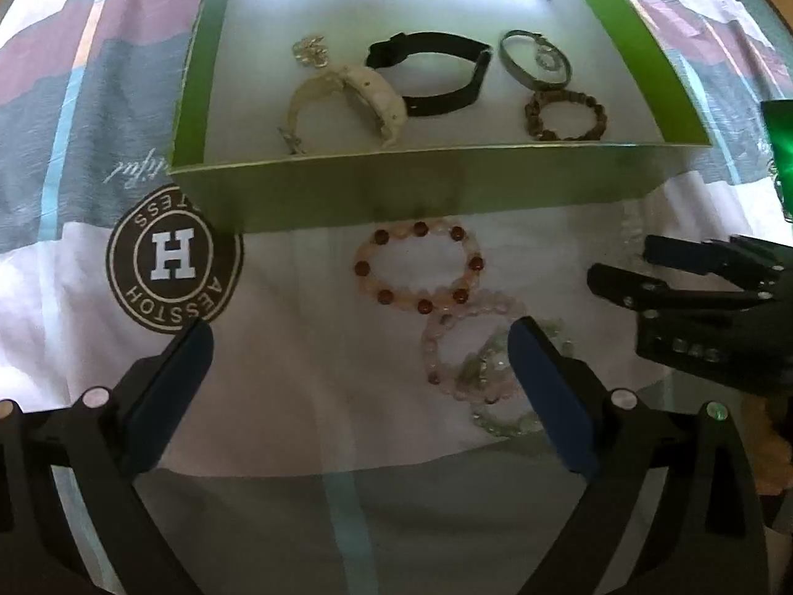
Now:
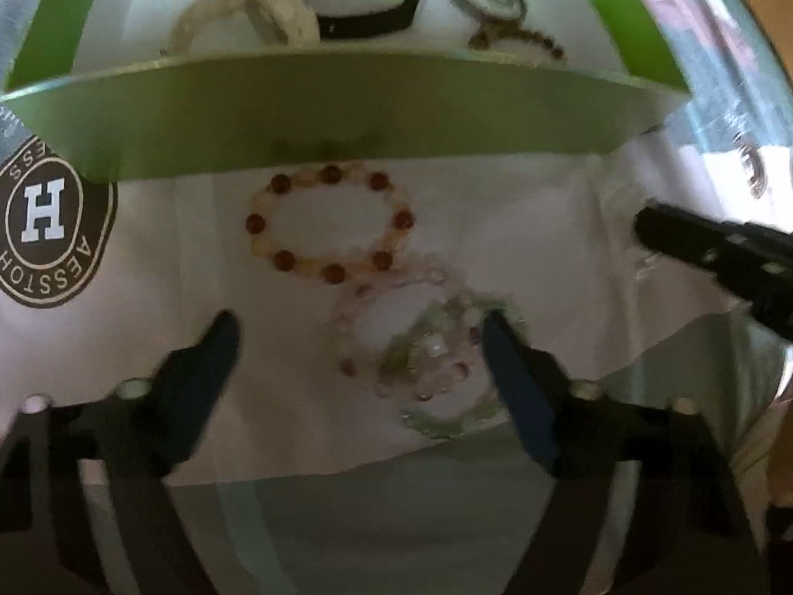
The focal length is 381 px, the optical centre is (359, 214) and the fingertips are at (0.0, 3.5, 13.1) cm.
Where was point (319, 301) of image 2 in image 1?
[413, 327]
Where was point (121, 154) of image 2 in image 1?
[247, 213]
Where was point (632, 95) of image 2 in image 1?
[661, 151]
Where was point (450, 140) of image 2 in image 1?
[513, 199]
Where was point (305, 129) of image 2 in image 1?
[405, 197]
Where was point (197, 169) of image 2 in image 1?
[311, 225]
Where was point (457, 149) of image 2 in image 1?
[518, 205]
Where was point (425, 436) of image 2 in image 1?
[491, 434]
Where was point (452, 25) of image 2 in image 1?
[509, 90]
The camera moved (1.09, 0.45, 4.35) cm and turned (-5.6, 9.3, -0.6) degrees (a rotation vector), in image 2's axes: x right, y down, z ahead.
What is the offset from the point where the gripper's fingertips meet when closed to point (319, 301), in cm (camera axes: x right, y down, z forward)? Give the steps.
Match in image 1: (413, 327)
Lens distortion: too large to triangulate
Depth ≈ 14.0 cm
Right of the camera = (x − centre x) × depth ÷ focal length = (319 − 359) × 14.0 ÷ 381 = -1.5 cm
Down from the camera = (y − centre y) × depth ÷ focal length = (301 − 214) × 14.0 ÷ 381 = 3.2 cm
Offset = (right, down, depth) − fingertips = (-1.5, 3.2, 14.0) − (0.0, 3.5, 13.1) = (-1.5, -0.3, 0.9) cm
Between the fingers? maybe
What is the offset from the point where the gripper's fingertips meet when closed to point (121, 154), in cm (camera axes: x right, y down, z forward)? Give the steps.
Match in image 1: (247, 213)
Lens distortion: too large to triangulate
Depth ≈ 11.5 cm
Right of the camera ≈ -8.4 cm
Down from the camera ≈ -2.1 cm
Offset = (right, down, depth) − fingertips = (-8.4, -2.1, 11.5) − (0.0, 3.5, 13.1) = (-8.4, -5.6, -1.6) cm
Between the fingers? no
